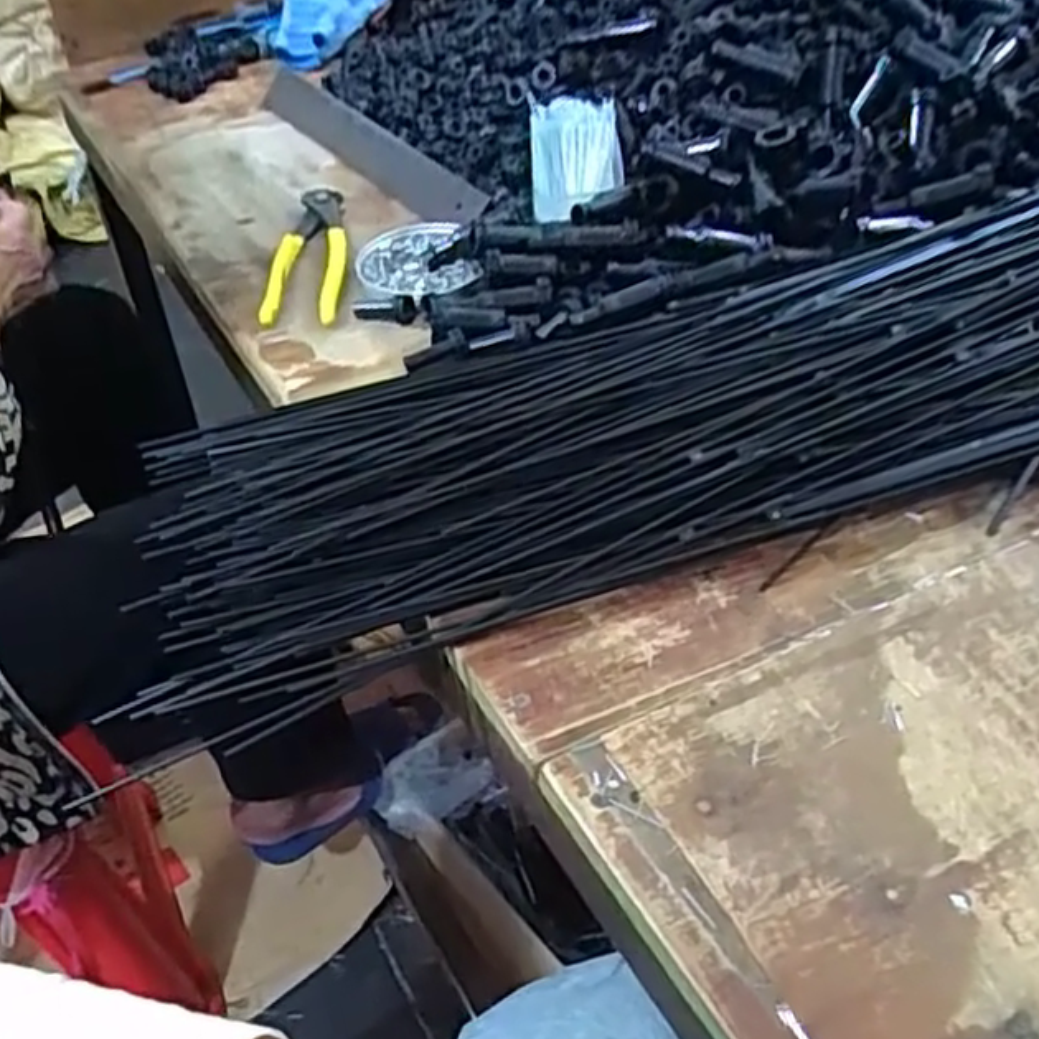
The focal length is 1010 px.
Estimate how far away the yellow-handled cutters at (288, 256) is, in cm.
70.7
